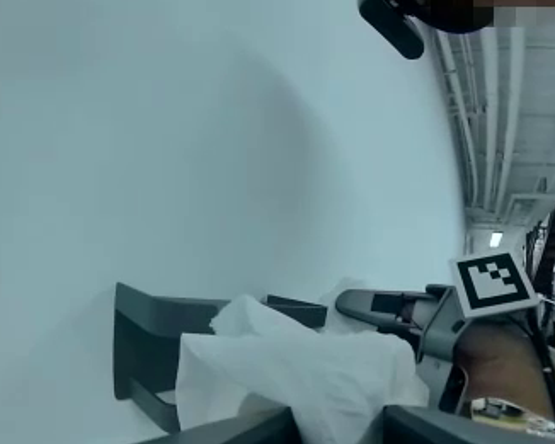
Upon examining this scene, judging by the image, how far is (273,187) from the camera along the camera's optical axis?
1.085 ft

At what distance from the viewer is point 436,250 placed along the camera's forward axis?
123.0 cm

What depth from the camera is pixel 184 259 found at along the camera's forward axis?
24.0cm

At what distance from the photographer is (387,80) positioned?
0.654 meters

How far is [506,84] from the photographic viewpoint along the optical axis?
1358 millimetres

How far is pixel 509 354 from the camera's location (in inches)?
5.15

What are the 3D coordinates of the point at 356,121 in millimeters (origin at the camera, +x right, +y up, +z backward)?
(155, 211, -508)

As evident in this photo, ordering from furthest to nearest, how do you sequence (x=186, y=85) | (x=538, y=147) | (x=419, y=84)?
1. (x=538, y=147)
2. (x=419, y=84)
3. (x=186, y=85)

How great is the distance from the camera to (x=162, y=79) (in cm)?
22.4

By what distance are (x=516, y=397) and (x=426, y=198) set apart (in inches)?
40.78

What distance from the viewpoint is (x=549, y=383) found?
95mm

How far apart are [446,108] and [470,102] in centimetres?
28.0

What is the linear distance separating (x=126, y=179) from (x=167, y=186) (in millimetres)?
36

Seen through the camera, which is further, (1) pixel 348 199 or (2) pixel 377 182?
(2) pixel 377 182

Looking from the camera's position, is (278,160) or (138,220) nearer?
(138,220)

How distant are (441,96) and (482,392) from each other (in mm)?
1880

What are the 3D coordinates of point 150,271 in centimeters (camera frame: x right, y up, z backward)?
(-11.0, -3.9, -21.5)

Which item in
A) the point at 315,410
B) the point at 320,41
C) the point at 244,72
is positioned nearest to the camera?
the point at 315,410

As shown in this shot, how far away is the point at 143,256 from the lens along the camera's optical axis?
0.696 ft

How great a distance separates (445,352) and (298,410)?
0.478 feet

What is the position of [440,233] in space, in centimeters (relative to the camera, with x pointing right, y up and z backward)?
(93.4, -4.1, -130.6)

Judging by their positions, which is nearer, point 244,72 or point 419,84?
point 244,72

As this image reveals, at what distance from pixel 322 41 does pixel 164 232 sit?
0.407 metres
